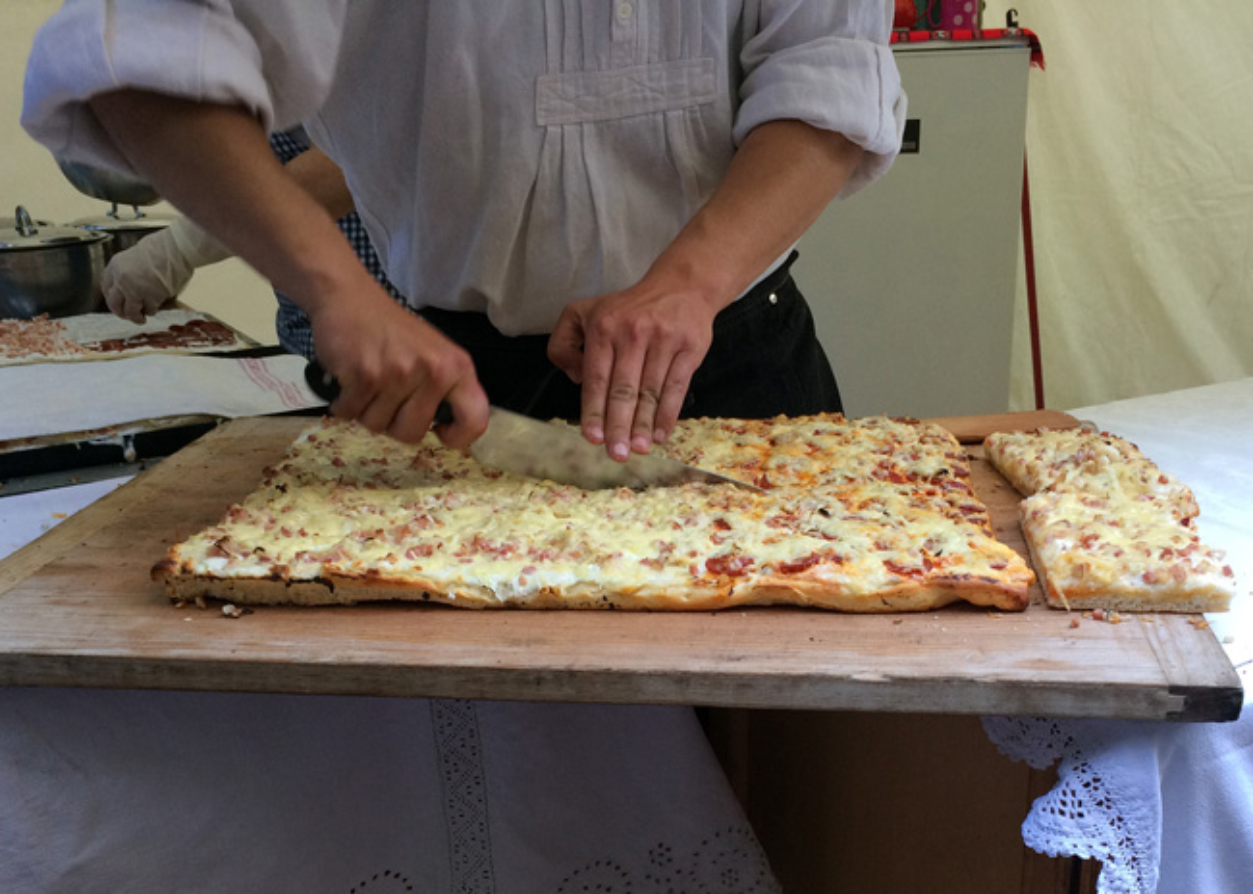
### real length of the rectangular pizza located at <617, 538>? Roughly is fine. Don't use digits.
twenty-one inches

